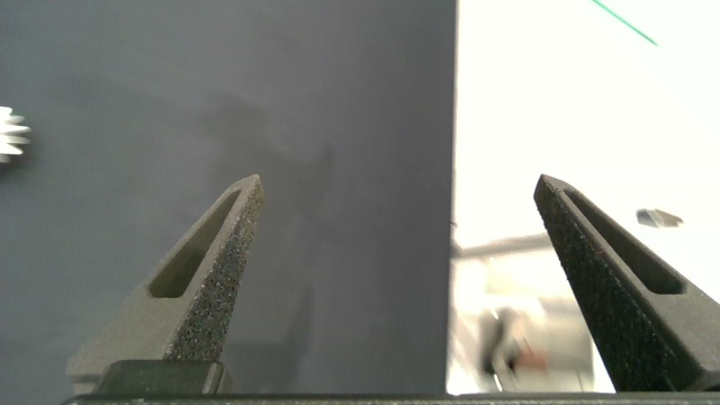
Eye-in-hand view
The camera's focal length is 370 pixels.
1. How far is the spot at 83,122 from where the picture was taken?
~32.0 cm.
2. So how far is the spot at 83,122 from the spot at 235,69?
~14.8 cm.
3. How far away from the viewer does the spot at 200,336 sit?
~7.9 cm.
4. Checking: how far is the spot at 149,159 from the spot at 395,356?
~31.8 cm.
5. Tell me which of the spot at 235,69 and the spot at 584,205 sits nearer to the lens.
The spot at 584,205.
6. What is the Euclidean distance between the spot at 200,336 and the spot at 584,205?
~10.6 cm.
7. Which of the two, the spot at 395,356 or the spot at 149,159, is further from the camera?
The spot at 395,356.
